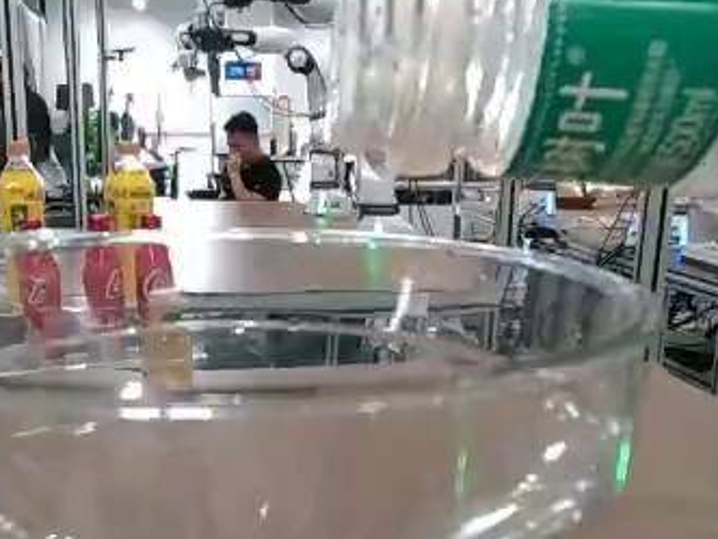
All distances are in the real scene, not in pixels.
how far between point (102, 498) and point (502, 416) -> Straight line: 0.043 meters.
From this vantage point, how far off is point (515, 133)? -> Estimated at 0.194 meters.
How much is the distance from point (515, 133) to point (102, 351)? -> Estimated: 0.103 meters.
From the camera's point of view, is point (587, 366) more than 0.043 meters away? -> yes
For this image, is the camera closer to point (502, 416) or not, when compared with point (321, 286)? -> yes
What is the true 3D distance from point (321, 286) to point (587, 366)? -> 0.100 meters or so.
